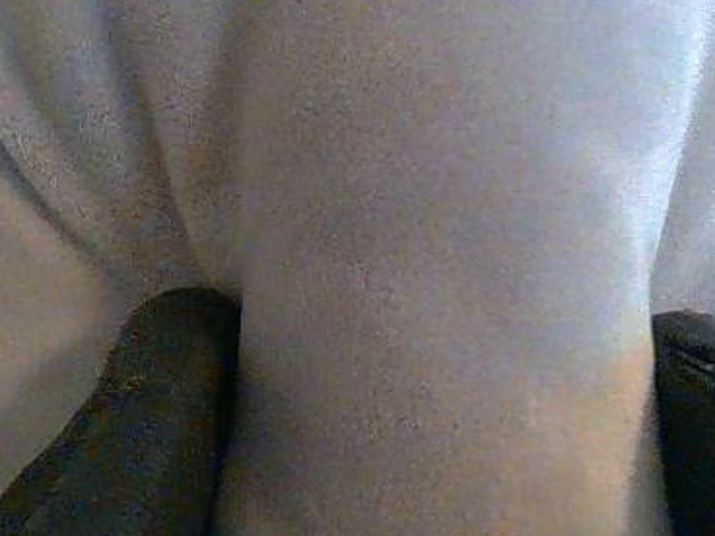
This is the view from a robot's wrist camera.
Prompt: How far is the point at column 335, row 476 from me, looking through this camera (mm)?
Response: 76 millimeters from the camera.

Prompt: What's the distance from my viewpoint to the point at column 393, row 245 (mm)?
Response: The depth is 77 millimeters.

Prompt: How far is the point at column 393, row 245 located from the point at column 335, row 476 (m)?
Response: Straight line: 0.023 meters.

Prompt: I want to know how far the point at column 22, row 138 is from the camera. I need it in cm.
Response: 10.0 centimeters from the camera.

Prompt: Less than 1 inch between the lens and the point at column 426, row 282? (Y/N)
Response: N.

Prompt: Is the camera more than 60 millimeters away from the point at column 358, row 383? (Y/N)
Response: Y.

